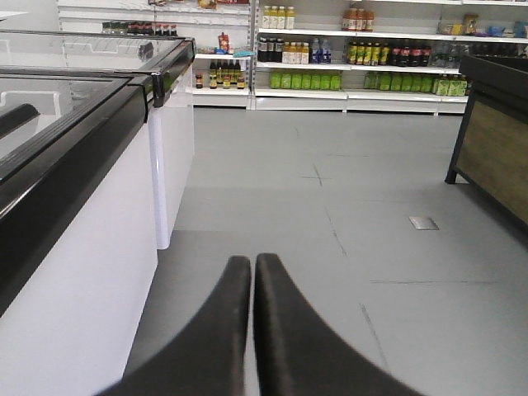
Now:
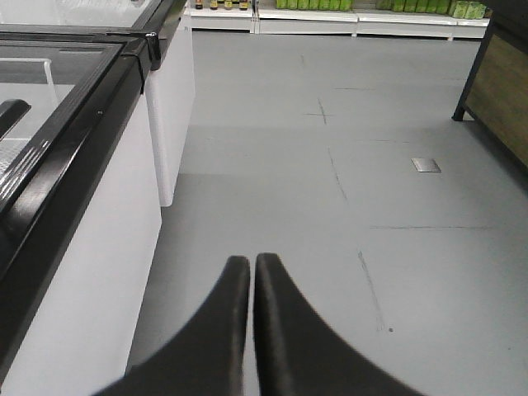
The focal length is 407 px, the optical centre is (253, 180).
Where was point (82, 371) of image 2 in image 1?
[68, 381]
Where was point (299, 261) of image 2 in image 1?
hidden
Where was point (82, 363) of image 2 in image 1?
[69, 371]
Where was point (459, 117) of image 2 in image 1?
[451, 180]
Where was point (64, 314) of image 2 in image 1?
[55, 304]
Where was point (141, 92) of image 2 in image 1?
[144, 121]
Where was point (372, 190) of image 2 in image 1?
[371, 246]
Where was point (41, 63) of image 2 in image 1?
[51, 95]
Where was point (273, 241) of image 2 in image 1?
hidden
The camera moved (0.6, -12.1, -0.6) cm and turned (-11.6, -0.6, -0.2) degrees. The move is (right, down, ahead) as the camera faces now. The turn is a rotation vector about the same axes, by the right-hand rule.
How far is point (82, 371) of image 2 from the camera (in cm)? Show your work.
Match in image 1: (68, 381)
Lens distortion: small
With the camera's turn undone = (68, 381) rotated by (11.6, 0.6, 0.2) degrees = (86, 285)
Parallax in y = 285 - 371 = -86 px
Pixels from centre = 285 - 180 = 105 px
Depth = (focal length * move down - pixels from centre * move ahead) / parallax = (407 * (-12.1) - 105 * (-0.6)) / (-86) = (-4924.7 - (-63)) / (-86) = -4861.7 / (-86) = 56.5 cm
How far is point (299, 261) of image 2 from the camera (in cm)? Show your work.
Match in image 1: hidden, so can't triangulate
Depth by eye: about 148.1 cm
